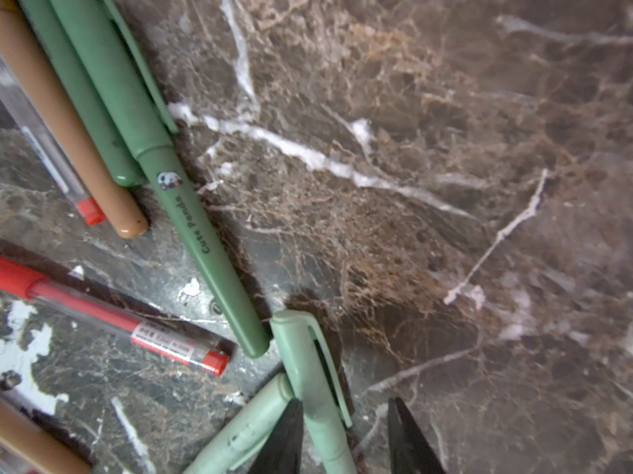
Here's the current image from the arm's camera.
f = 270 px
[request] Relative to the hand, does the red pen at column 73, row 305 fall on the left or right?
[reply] left
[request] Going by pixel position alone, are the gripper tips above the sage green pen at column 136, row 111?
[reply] no
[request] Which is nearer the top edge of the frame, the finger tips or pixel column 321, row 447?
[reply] the finger tips
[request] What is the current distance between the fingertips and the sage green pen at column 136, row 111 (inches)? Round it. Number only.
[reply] 5
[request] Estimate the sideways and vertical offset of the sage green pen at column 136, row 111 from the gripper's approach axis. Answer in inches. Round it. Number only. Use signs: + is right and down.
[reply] (-3, -3)
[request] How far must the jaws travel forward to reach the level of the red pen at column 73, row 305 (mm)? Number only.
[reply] 24
